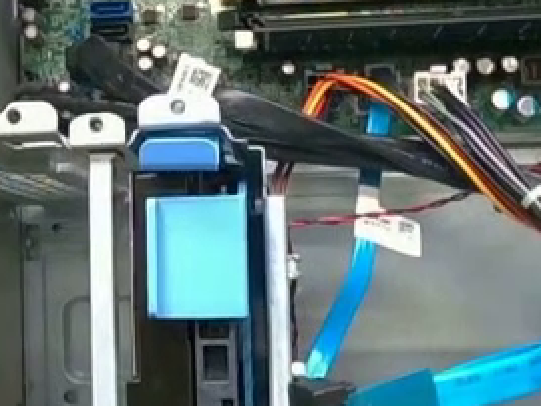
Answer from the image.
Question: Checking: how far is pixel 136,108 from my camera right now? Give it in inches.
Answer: 10.0 in.

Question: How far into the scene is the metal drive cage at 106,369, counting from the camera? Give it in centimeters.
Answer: 16.8 cm.

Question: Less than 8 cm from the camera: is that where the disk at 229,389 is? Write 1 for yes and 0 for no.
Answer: 0

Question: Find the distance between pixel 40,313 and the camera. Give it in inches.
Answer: 12.5 in.

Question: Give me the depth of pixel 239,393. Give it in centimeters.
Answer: 17.4 cm.

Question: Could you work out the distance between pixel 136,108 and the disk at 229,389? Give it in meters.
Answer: 0.114 m.

